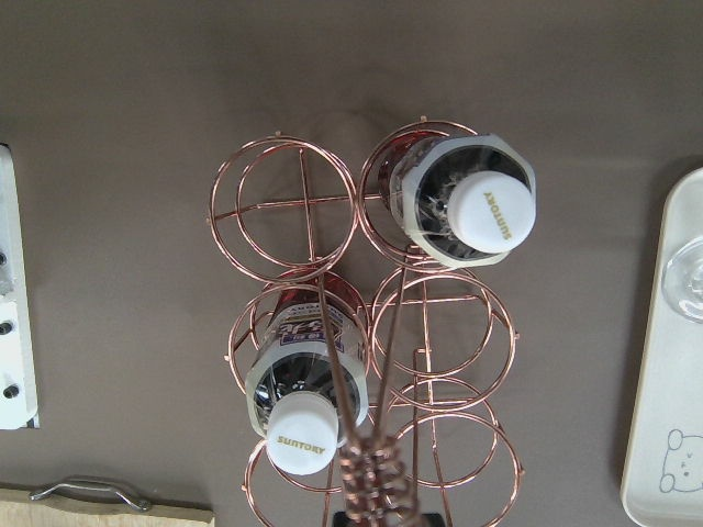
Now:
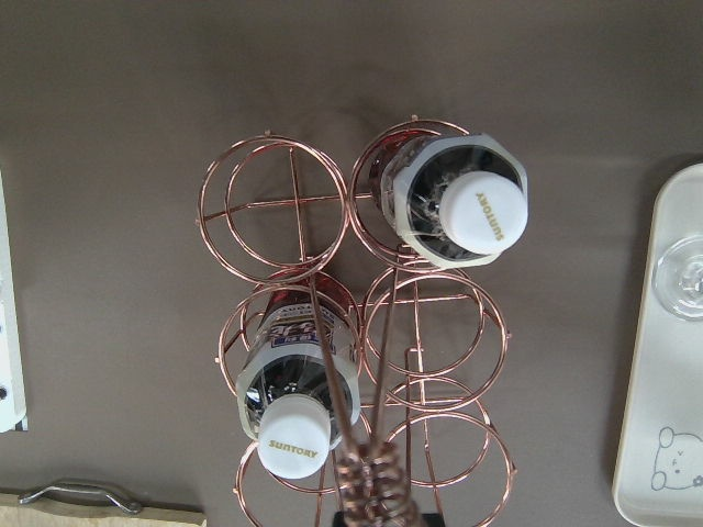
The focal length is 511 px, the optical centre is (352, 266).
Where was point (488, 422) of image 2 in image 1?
[496, 422]
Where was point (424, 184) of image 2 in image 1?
[432, 184]
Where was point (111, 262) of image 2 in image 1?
[122, 262]
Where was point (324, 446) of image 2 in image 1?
[332, 443]
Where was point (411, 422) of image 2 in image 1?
[418, 421]
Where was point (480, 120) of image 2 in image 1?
[489, 121]
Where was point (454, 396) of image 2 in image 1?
[462, 397]
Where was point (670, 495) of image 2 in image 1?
[679, 498]
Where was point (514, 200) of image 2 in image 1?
[522, 200]
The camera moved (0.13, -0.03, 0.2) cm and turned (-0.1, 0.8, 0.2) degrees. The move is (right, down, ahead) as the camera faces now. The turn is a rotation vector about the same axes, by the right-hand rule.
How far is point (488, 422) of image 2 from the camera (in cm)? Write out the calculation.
In image 1: (496, 422)
Lens distortion: small
Corrected for the turn = (496, 422) rotated by (0.1, -0.8, -0.2) degrees = (489, 420)
Shift in y = 420 - 422 = -2 px, too small to triangulate
Depth ≈ 43.5 cm
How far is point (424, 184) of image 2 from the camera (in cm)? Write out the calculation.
In image 1: (432, 184)
Lens distortion: small
Corrected for the turn = (432, 184) rotated by (0.1, -0.8, -0.2) degrees = (424, 183)
Shift in y = 183 - 184 = -1 px, too small to triangulate
Depth ≈ 22.2 cm
